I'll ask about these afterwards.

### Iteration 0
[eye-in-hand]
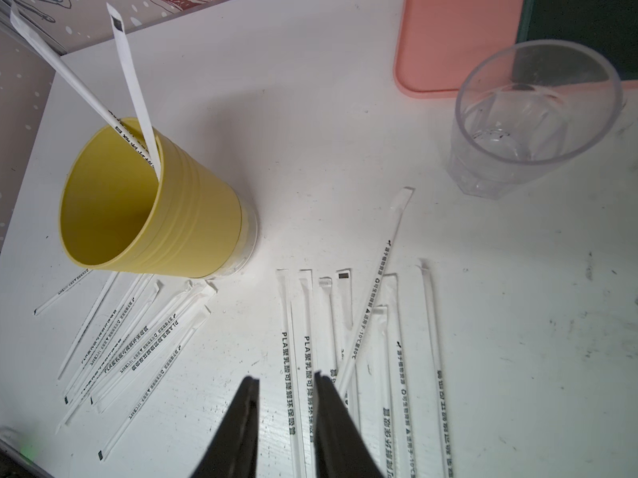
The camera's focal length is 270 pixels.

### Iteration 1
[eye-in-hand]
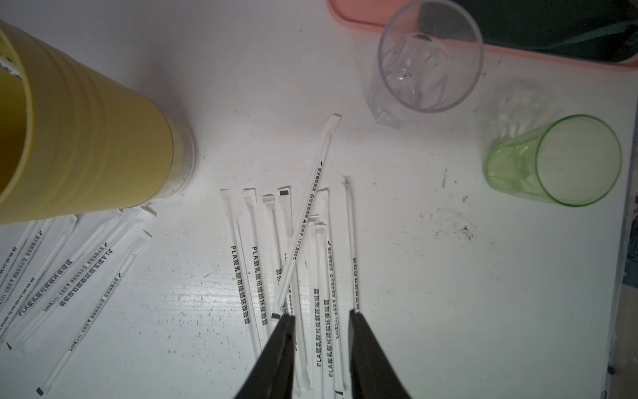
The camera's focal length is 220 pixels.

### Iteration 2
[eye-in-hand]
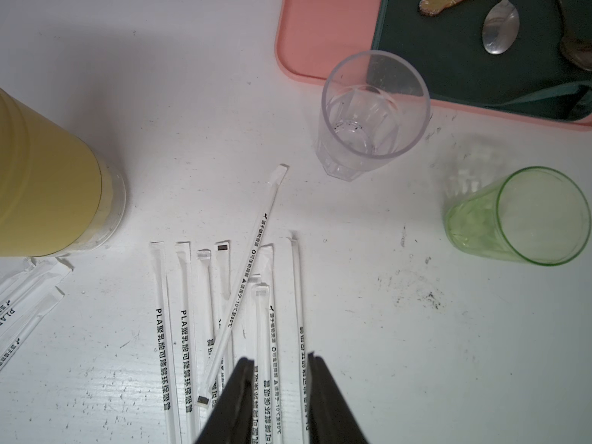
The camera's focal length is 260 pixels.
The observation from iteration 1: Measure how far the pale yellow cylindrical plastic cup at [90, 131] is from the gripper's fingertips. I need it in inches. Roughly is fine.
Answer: 7 inches
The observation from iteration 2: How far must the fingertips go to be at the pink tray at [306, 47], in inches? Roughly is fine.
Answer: 13 inches
